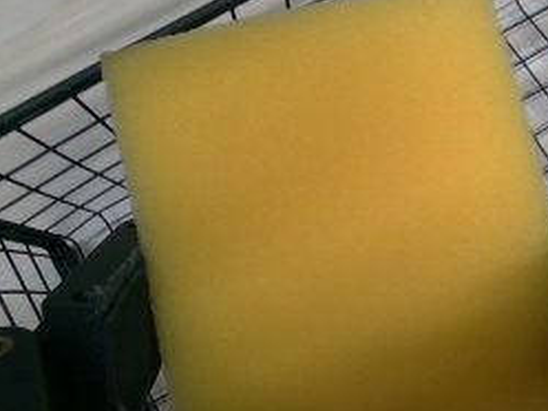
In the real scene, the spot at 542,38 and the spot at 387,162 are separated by 136 millimeters, point to point.
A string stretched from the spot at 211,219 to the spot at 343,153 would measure 23 millimeters.
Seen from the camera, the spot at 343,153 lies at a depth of 76 millimeters.
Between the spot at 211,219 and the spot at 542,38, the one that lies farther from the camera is the spot at 542,38.
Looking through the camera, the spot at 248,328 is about 75 millimeters away.
